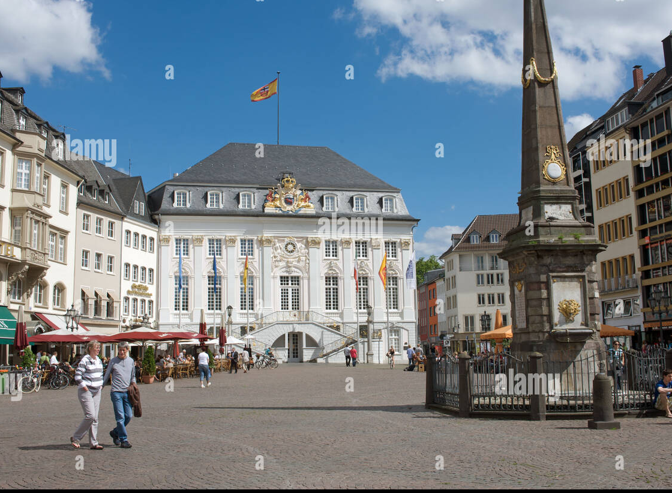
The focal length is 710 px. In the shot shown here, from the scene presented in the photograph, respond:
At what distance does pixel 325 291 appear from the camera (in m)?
64.9

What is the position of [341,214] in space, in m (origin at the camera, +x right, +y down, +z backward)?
(0.53, -2.92, -65.68)

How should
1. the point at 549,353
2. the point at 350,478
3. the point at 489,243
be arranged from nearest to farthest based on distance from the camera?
1. the point at 350,478
2. the point at 549,353
3. the point at 489,243

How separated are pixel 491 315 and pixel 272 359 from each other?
3398 centimetres

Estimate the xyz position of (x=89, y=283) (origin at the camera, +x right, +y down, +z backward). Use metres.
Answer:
(-16.90, 2.52, -49.26)

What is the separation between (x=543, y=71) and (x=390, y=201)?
50826mm

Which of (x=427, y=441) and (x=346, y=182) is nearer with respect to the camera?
(x=427, y=441)

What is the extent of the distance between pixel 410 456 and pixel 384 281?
48.7 meters

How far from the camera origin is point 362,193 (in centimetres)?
6679

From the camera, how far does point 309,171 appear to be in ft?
225

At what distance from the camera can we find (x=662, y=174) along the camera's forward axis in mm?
46213

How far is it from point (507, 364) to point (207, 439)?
6.12 metres

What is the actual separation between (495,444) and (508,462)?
1.67 metres

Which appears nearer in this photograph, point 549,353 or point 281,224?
point 549,353

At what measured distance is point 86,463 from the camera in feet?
31.1

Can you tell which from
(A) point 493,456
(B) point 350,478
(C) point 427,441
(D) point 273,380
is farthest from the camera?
(D) point 273,380

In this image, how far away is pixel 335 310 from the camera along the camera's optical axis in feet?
212

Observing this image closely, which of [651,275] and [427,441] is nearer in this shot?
[427,441]

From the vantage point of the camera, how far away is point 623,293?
5170 centimetres

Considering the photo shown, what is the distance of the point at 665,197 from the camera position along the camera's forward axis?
151ft

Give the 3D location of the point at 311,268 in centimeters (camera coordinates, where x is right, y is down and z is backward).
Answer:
(-225, 201, -6460)

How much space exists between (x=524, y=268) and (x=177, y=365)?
80.5 ft

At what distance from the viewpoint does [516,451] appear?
970 centimetres
